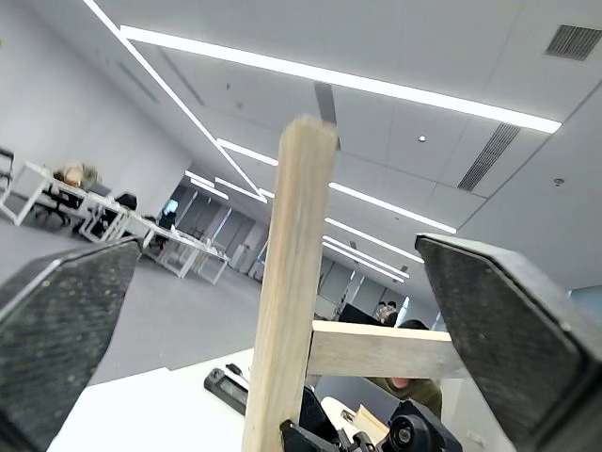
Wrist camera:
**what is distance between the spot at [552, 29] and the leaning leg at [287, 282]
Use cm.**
That's roughly 212.1cm.

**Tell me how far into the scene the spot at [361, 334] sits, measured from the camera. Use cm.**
Somewhere near 19.4cm.

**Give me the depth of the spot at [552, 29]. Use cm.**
It's about 141.6cm away.

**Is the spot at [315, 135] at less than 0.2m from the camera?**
Yes.

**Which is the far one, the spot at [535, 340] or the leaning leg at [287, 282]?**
My answer is the leaning leg at [287, 282].

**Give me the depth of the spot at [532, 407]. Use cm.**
The spot at [532, 407] sits about 6.0cm away.

